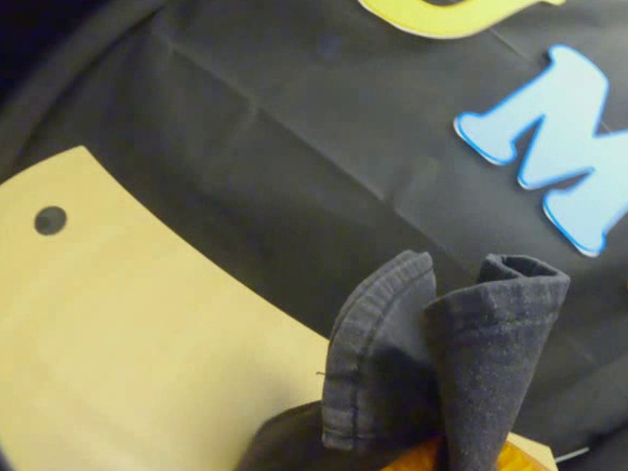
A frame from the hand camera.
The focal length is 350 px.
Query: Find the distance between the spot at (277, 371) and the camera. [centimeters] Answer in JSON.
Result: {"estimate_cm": 47.2}
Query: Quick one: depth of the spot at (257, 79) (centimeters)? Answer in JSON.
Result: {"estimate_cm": 67.6}
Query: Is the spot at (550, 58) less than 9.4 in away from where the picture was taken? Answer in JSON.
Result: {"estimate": false}
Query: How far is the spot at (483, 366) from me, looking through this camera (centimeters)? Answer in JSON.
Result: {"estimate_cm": 6.7}
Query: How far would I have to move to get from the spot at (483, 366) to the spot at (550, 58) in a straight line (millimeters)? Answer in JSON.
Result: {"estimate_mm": 673}
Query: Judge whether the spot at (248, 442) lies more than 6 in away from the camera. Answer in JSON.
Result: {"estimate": true}
